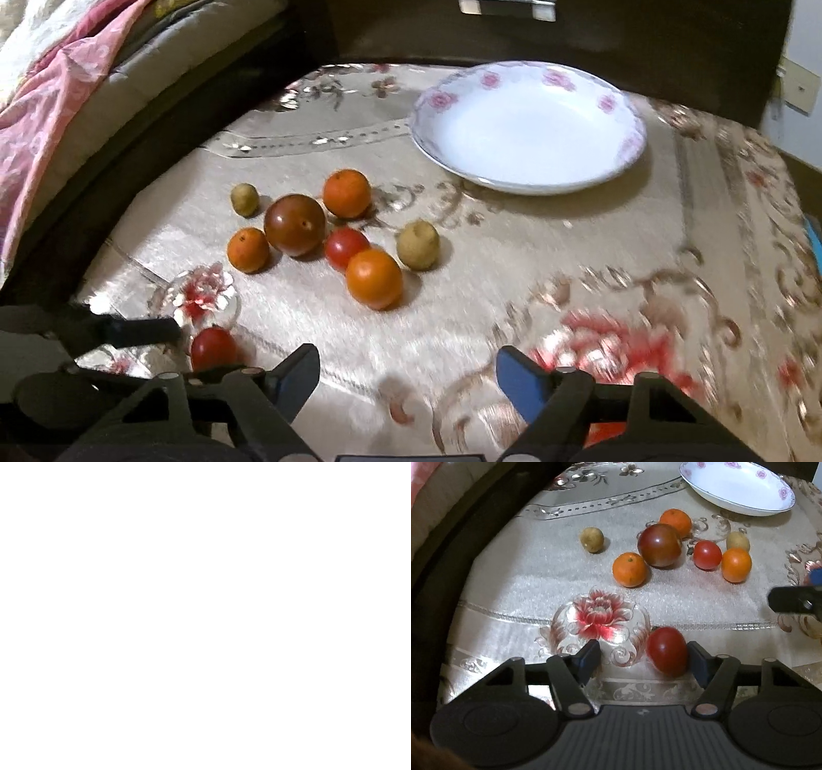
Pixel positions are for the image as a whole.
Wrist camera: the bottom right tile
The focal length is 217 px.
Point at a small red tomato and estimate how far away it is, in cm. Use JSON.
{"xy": [707, 554], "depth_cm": 19.3}
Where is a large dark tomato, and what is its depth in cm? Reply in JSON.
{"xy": [659, 545], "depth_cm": 18.7}
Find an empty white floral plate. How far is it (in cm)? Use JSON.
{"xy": [737, 484], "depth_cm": 29.7}
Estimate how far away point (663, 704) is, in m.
0.14
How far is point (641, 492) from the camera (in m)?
0.29
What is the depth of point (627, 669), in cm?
15.5
